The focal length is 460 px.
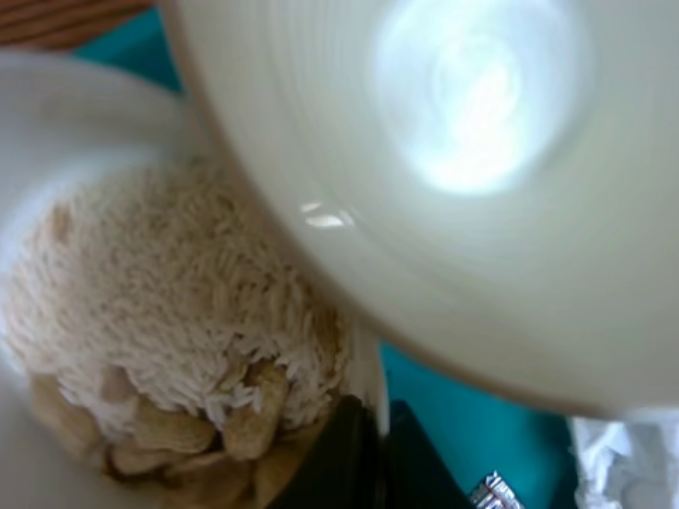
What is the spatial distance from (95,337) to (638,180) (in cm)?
14.4

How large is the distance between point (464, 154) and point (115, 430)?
115 mm

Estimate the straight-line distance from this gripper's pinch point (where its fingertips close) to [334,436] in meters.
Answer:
0.02

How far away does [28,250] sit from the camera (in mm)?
117

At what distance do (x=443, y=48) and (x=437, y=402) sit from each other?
0.09 m

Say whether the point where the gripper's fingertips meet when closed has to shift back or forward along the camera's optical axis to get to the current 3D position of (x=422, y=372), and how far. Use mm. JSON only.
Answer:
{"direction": "forward", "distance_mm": 33}

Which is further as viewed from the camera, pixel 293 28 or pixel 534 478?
pixel 534 478

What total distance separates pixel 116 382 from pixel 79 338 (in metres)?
0.01

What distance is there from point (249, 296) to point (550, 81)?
91 mm

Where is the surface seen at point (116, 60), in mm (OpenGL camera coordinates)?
(-55, 48, -118)

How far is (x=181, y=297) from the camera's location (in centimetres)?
12.0

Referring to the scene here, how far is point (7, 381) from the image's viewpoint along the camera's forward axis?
120mm

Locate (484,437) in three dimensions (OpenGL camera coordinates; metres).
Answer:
(0.042, -0.053, -0.131)

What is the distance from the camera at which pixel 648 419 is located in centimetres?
9.3

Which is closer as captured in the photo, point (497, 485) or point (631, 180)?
point (631, 180)

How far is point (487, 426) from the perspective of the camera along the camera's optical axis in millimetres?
130

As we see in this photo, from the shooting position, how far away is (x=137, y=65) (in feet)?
0.39

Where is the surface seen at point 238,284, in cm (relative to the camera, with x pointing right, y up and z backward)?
(-2.5, -0.8, -11.9)

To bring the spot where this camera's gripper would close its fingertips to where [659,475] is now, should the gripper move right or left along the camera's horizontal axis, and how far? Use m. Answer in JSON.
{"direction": "right", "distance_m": 0.061}

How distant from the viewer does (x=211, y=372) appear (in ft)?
0.40

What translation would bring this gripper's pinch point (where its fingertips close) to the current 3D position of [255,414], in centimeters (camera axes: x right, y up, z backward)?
(-2.8, -0.7, -2.5)

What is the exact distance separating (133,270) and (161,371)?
0.088 feet

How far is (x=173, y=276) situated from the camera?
0.394 feet

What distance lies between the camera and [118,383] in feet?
0.40
